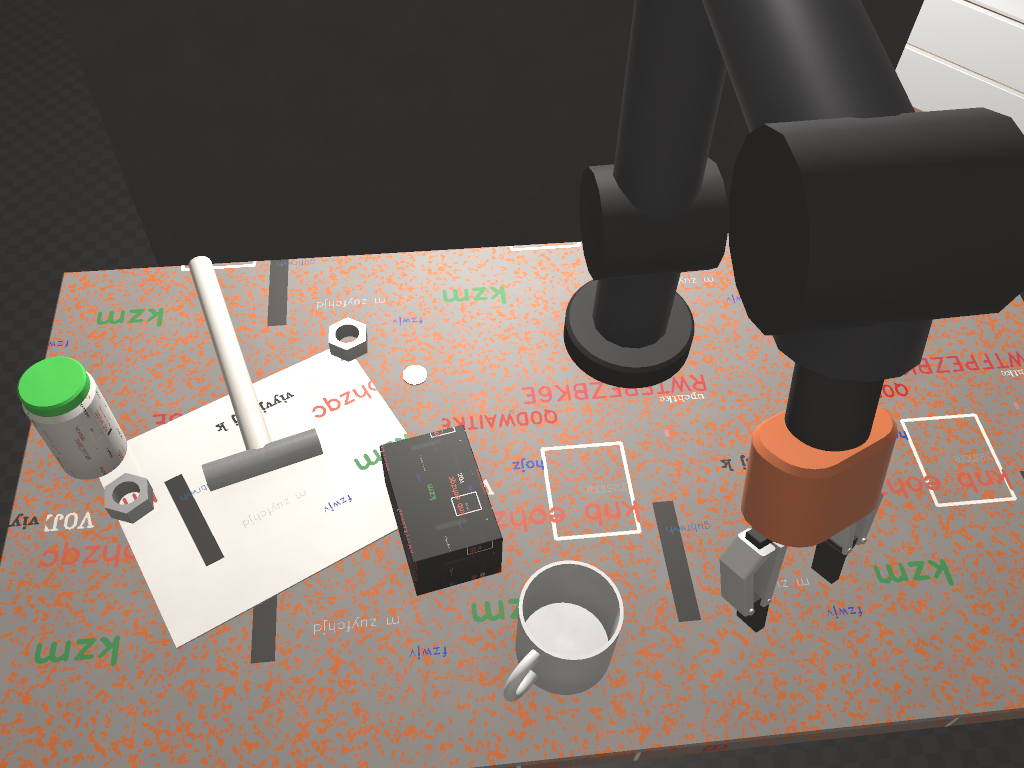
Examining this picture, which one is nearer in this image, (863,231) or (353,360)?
(863,231)

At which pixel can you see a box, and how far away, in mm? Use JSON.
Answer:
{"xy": [441, 509], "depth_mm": 832}

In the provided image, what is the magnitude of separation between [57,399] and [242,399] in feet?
0.573

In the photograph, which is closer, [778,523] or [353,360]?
[778,523]

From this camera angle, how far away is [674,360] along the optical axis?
98.5 centimetres

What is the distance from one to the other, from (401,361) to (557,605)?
0.316 m

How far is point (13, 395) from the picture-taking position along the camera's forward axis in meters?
1.727

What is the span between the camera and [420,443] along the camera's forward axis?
871 mm

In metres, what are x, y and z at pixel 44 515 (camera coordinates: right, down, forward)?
(-0.437, 0.123, 0.896)

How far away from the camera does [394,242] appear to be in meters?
1.526

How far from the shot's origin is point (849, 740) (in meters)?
1.410

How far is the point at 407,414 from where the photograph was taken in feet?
3.198

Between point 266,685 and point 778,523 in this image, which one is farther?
point 266,685

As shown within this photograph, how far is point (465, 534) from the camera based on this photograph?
32.23 inches

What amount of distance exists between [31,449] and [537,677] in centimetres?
54.2

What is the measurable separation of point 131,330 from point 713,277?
2.123 ft

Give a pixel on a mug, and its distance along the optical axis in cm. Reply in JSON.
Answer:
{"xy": [566, 626], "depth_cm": 84.3}

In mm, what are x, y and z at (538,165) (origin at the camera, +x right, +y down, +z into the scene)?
(40, -326, 1430)

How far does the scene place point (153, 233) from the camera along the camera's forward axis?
1454 mm
